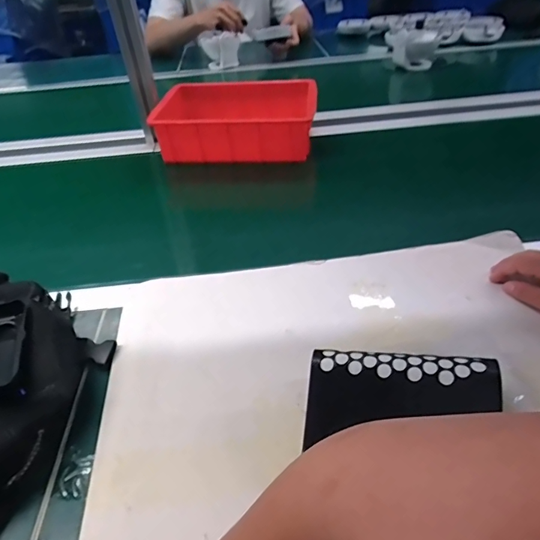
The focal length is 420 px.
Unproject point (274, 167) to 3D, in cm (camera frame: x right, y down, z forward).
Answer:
(0.8, -19.2, 77.5)

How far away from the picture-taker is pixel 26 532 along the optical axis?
1.028ft

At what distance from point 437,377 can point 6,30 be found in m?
2.534

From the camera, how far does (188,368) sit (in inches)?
16.31

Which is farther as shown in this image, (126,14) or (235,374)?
(126,14)

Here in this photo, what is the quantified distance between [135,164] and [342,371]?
2.524 feet

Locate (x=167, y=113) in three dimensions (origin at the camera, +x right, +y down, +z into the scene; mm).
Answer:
(-195, -298, 793)

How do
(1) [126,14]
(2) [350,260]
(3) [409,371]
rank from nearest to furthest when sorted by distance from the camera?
(3) [409,371]
(2) [350,260]
(1) [126,14]

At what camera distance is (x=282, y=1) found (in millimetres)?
1407

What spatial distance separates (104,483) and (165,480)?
49 millimetres

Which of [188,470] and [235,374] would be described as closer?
[188,470]

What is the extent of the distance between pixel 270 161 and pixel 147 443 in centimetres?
54.2

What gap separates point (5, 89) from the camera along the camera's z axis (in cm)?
123.0

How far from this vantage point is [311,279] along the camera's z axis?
501 mm

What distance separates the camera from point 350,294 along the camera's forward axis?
483 millimetres

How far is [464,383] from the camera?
0.966 feet

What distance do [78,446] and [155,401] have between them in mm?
72

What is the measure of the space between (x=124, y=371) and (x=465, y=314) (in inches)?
14.26

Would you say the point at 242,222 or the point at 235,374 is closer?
the point at 235,374

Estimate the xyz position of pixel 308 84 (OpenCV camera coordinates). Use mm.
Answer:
(74, -361, 810)

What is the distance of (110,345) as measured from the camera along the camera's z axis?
1.424 feet

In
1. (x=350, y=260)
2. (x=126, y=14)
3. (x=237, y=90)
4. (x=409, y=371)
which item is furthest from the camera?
(x=237, y=90)

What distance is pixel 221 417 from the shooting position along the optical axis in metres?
0.380
